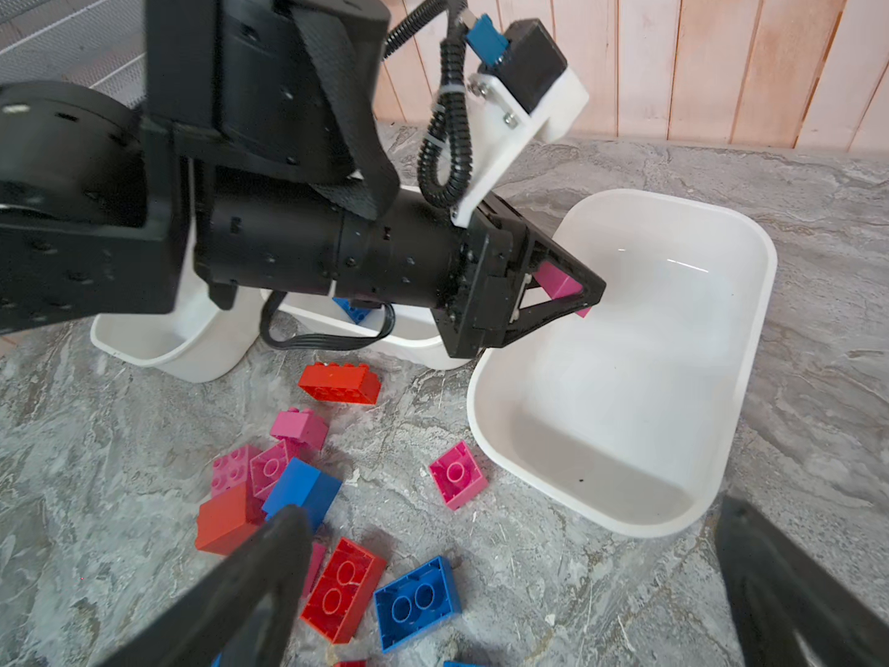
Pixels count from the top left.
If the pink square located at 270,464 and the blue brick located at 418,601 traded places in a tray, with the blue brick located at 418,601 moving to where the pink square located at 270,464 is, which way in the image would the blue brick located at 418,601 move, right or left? left
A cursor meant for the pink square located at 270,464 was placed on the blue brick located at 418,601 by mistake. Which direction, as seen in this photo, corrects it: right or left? left
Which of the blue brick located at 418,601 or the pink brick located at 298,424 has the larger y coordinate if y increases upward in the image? the pink brick
